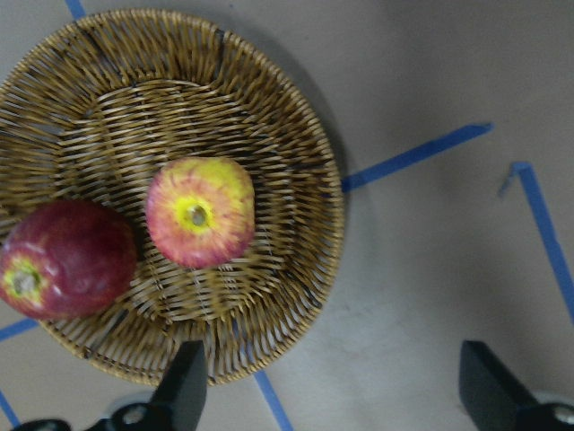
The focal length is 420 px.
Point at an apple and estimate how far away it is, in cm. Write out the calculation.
Pixel: (200, 211)
Edge pixels: (200, 157), (200, 268)
Size in pixels = 268 - 157 = 111 px
Physical size: about 6.4 cm
Depth = focal length * physical size / size in pixels = 420 * 6.4 / 111 = 24.2 cm
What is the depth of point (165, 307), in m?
0.319
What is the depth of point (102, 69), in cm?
28.0
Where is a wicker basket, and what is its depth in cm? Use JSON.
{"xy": [132, 90], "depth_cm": 29.0}
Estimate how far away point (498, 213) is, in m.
0.285
